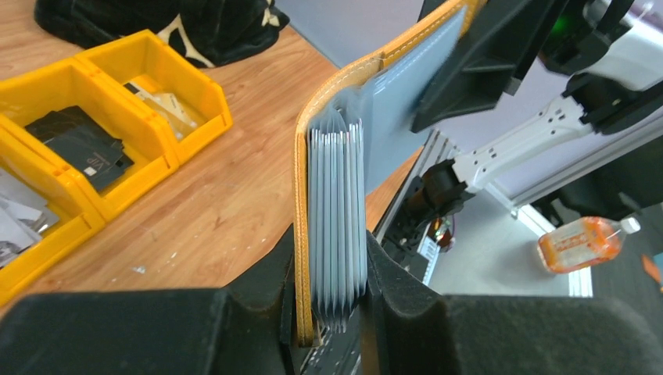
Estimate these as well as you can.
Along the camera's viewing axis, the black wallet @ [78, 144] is 43.1 cm out.
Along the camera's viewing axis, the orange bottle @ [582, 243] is 75.8 cm out.
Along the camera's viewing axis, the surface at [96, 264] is 39.3 cm out.
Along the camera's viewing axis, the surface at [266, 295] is 7.5 cm out.
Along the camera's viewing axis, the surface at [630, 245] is 330.7 cm out.
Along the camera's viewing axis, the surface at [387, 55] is 11.2 cm out.
